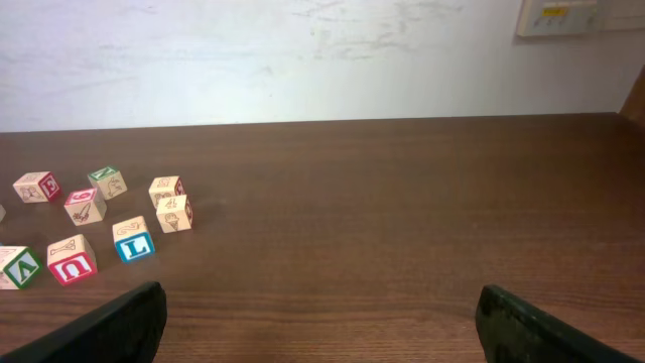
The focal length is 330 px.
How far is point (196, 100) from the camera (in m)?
0.606
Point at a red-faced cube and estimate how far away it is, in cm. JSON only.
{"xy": [36, 187], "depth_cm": 41.8}
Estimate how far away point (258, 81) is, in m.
0.588
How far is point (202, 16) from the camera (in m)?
0.527
